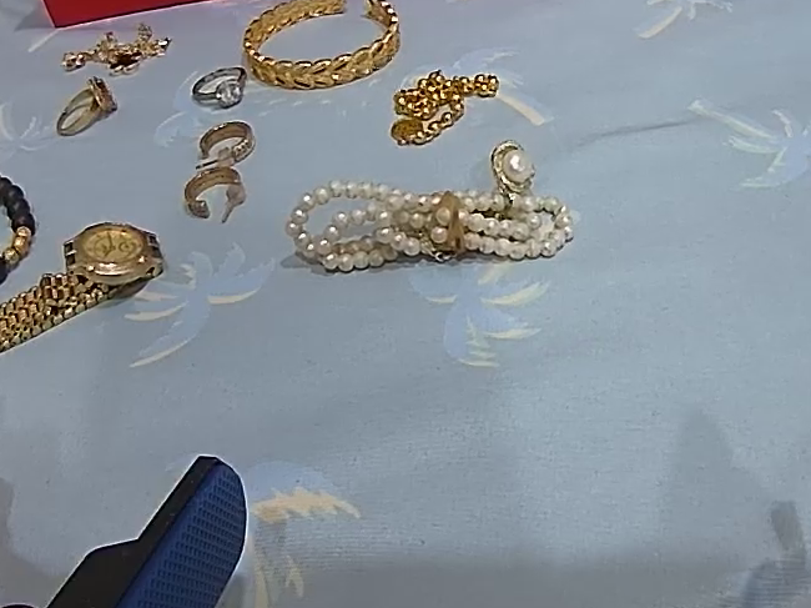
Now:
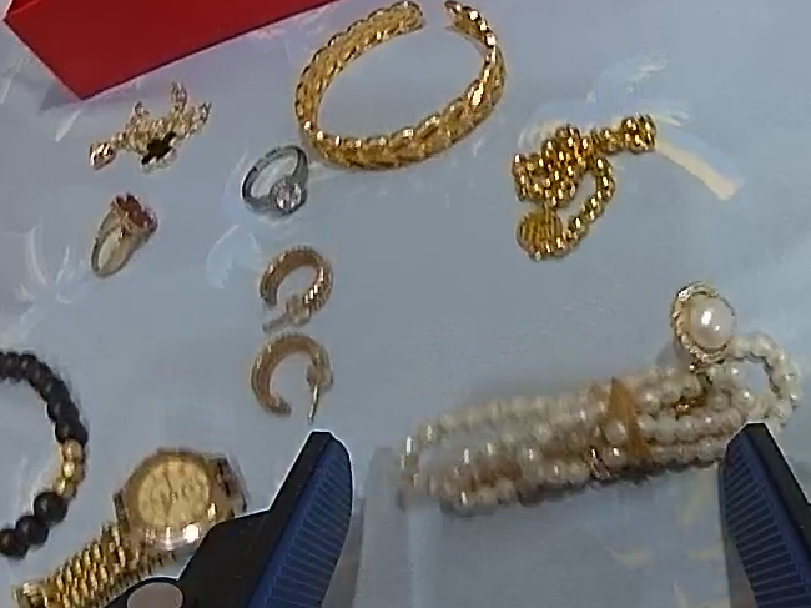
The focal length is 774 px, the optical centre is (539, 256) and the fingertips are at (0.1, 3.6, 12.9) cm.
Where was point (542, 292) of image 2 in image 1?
[403, 162]
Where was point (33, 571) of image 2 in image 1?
out of view
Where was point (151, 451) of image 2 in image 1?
[97, 223]
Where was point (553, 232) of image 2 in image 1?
[416, 130]
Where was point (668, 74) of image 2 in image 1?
[514, 58]
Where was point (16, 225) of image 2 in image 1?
out of view
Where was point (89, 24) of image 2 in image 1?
out of view
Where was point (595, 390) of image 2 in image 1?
[431, 195]
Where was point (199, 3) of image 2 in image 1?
out of view
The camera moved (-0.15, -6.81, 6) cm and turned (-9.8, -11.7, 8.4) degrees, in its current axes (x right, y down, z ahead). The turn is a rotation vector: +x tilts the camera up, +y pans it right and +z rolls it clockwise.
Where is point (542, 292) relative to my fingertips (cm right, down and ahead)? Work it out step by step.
Same point in image 1: (403, 162)
Lens distortion: small
With the camera's turn undone = (403, 162) rotated by (9.8, 11.7, -8.4) degrees = (538, 36)
Parallax in y = 36 − 292 = -256 px
Pixels from centre = 36 − 256 = -220 px
Depth = (focal length × move down − pixels from centre × move ahead) / parallax = (774 × (-6.81) − (-220) × 6) / (-256) = (-5270.94 − (-1320)) / (-256) = -3950.94 / (-256) = 15.4 cm
Right of the camera = (x − centre x) × depth / focal length = (542 − 539) × 15.4 / 774 = 0.1 cm
Down from the camera = (y − centre y) × depth / focal length = (292 − 256) × 15.4 / 774 = 0.7 cm
Offset = (right, down, depth) − fingertips = (0.1, 0.7, 15.4) − (0.1, 3.6, 12.9) = (0.0, -2.9, 2.5) cm
Is that point where the fingertips would close? no
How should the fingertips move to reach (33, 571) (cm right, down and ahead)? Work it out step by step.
Same point in image 1: out of view, so can't triangulate
Depth ≈ 14.3 cm
Right of the camera ≈ -12.0 cm
Down from the camera ≈ 7.4 cm
Offset = (right, down, depth) − fingertips = (-12.0, 7.4, 14.3) − (0.1, 3.6, 12.9) = (-12.1, 3.8, 1.4) cm
Is that point where the fingertips would close? no
